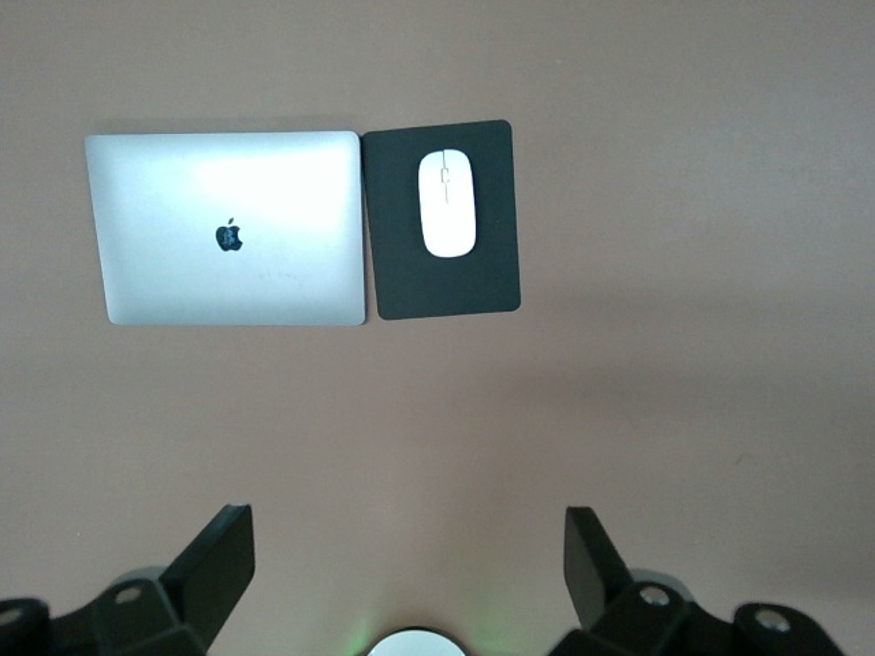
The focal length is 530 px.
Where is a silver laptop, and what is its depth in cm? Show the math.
Position in the image: (226, 228)
Endpoints: (97, 231), (362, 227)
Span in pixels = sqrt((362 - 97)^2 + (231 - 227)^2) = 265 px
Real span ≈ 30.4 cm
Depth = focal length * real span / span in pixels = 530 * 30.4 / 265 = 60.8 cm
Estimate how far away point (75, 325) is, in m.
0.622
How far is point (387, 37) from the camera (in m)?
0.553
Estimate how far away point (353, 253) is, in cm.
58.9
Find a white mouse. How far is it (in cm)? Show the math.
Position in the image: (447, 215)
Endpoints: (444, 151), (450, 257)
Span in pixels = sqrt((450 - 444)^2 + (257 - 151)^2) = 106 px
Real span ≈ 11.3 cm
Depth = focal length * real span / span in pixels = 530 * 11.3 / 106 = 56.5 cm
